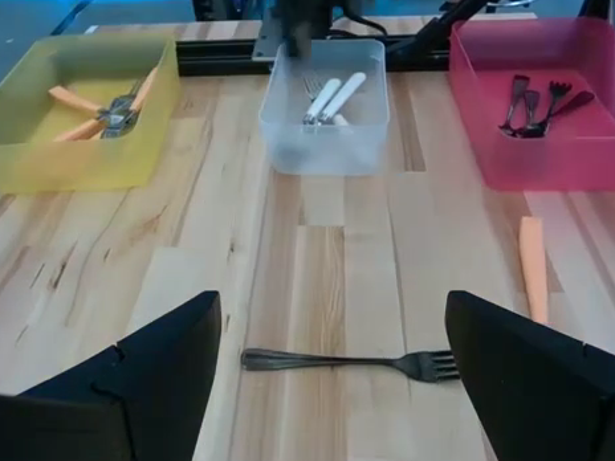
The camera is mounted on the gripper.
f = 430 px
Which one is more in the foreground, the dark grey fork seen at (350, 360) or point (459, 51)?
the dark grey fork seen at (350, 360)
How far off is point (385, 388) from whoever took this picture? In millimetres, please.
302 millimetres
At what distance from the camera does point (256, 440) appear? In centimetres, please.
28.0 centimetres
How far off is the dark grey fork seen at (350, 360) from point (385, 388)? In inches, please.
1.2 inches
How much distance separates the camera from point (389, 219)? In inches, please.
16.2 inches
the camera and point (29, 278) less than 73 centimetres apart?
yes
